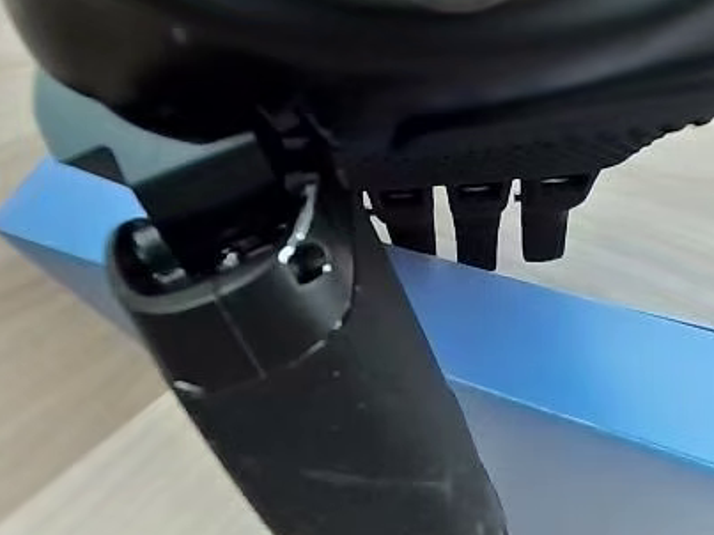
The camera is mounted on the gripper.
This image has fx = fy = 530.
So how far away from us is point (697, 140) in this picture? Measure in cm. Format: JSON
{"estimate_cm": 20.0}
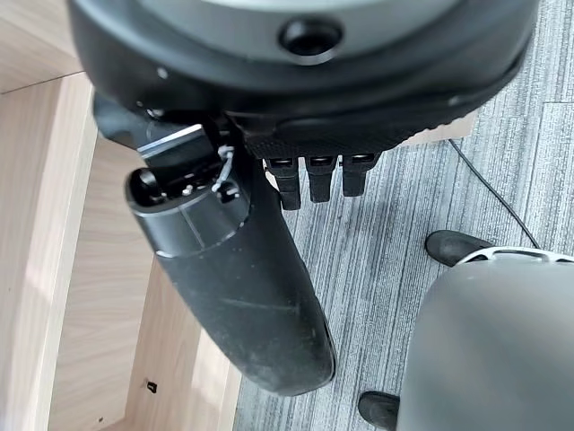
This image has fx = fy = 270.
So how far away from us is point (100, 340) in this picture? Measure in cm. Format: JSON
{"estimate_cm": 64.7}
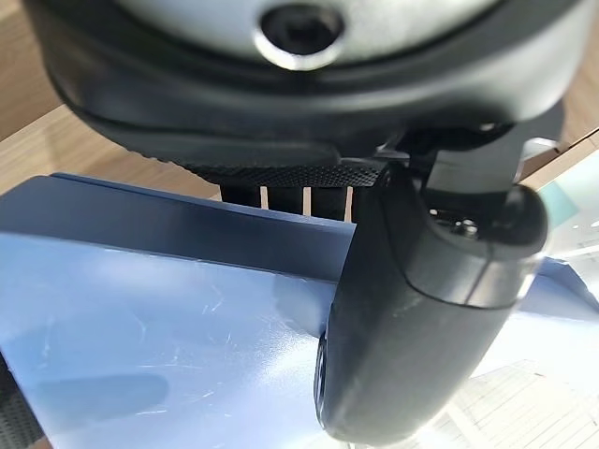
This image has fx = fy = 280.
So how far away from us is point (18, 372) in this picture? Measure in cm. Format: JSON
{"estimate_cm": 11.7}
